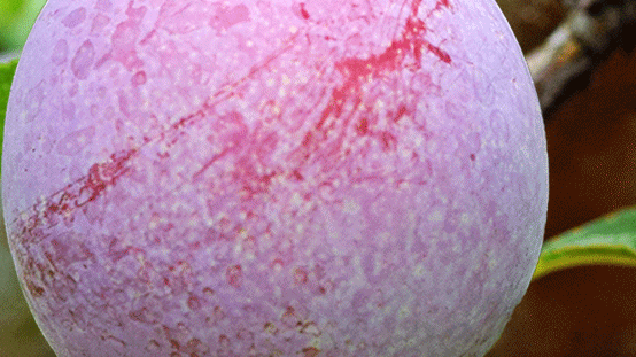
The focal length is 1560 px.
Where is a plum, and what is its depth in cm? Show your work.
Position in the image: (272, 177)
Edges: (6, 214), (543, 136)
Span in the image = √((543 - 6)² + (214 - 136)²) = 543 px
Real span ≈ 5.1 cm
Distance = focal length × real span / span in the image = 1560 × 5.1 / 543 = 14.7 cm
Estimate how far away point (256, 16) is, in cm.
14.5
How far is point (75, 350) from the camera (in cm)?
15.3
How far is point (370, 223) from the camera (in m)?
0.143
